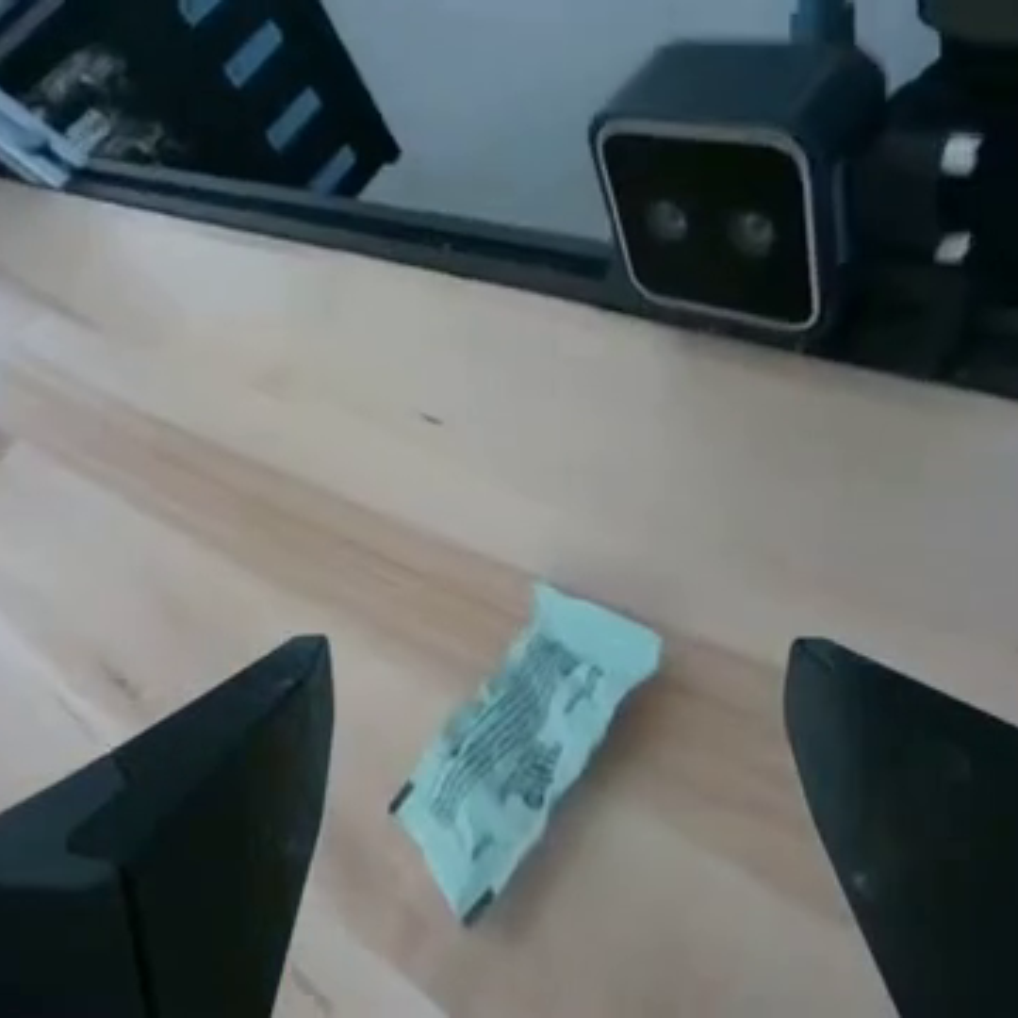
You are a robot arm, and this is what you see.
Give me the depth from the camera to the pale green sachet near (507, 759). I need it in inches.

approximately 6.4 in

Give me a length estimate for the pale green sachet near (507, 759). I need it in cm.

approximately 5.4 cm

